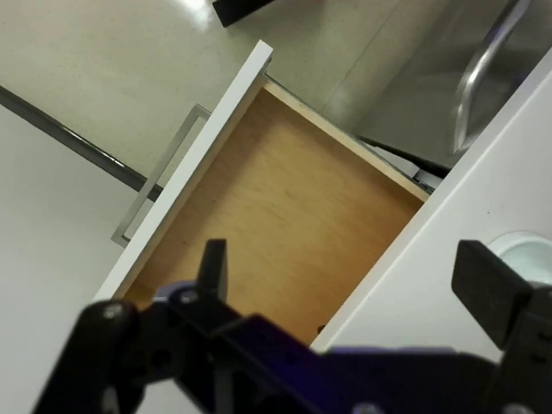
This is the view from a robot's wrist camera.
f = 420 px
Tell me the distance from the viewpoint to the point at (90, 100). Measure in inches. Return JSON.
Answer: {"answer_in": 54.7}
What depth does the camera see the point at (433, 231) at? Measure in inches. Return JSON.
Answer: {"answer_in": 20.2}
Measure the point at (246, 174) to the point at (90, 100), straight line. Measure in inches. Return JSON.
Answer: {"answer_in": 38.4}
How far does the camera sit from the point at (246, 174)? Measure in inches. Return JSON.
Answer: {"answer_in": 26.0}
How far off is the point at (340, 347) from whoever took this picture? Measure in inches. Return JSON.
Answer: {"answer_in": 21.5}
How far does the camera sit from the point at (535, 123)? Measure in inches. Return JSON.
Answer: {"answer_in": 19.2}
How much distance separates the camera from the point at (293, 199)? Measure in inches. Return JSON.
Answer: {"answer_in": 26.4}
